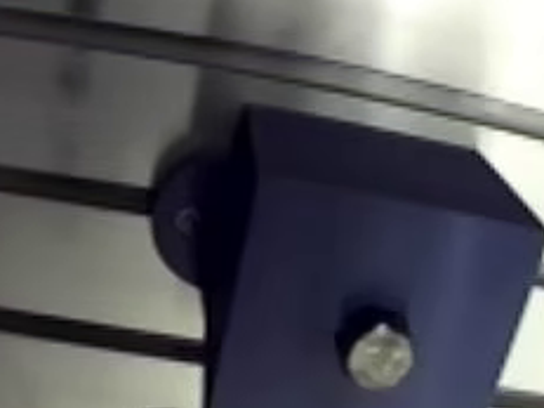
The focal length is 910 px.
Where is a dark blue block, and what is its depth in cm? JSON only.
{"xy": [387, 232], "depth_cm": 21.2}
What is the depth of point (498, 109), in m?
0.27
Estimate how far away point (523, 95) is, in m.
0.27
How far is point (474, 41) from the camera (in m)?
0.26
